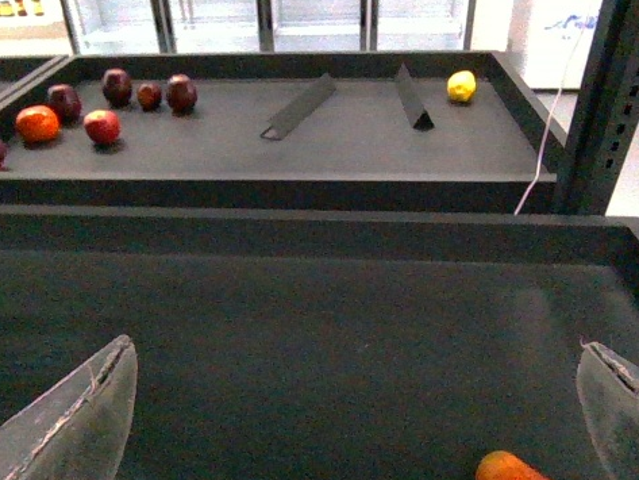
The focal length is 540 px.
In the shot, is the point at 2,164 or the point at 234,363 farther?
the point at 2,164

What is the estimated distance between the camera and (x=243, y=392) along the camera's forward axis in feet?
2.00

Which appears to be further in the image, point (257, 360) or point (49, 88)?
point (49, 88)

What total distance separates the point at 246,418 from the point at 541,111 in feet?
2.83

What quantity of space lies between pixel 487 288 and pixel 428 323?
4.63 inches

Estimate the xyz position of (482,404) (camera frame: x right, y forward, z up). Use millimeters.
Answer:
(179, 590, -181)

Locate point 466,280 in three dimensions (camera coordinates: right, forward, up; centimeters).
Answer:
(21.1, 77.4, -5.8)

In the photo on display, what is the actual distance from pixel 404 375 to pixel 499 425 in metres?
0.12

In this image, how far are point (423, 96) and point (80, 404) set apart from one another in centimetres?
137.6

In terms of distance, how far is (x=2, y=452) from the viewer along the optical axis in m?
0.07

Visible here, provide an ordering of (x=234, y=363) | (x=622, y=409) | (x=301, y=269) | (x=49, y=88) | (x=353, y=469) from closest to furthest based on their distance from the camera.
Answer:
(x=622, y=409) < (x=353, y=469) < (x=234, y=363) < (x=301, y=269) < (x=49, y=88)

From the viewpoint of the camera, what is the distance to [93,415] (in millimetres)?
80

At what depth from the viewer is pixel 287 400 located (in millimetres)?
600

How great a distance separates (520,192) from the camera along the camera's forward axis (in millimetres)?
856

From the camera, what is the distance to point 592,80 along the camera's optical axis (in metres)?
0.72

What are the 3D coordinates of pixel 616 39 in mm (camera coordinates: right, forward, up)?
(376, 679, 253)

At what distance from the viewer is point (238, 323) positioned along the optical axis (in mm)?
703

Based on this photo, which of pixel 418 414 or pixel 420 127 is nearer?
pixel 418 414

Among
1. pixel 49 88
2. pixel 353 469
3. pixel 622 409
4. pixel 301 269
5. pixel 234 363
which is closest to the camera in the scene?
pixel 622 409

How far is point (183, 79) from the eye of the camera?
1.28 metres

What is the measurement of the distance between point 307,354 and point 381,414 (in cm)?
12.1

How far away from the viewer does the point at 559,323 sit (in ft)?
2.29

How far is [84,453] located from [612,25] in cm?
77.9
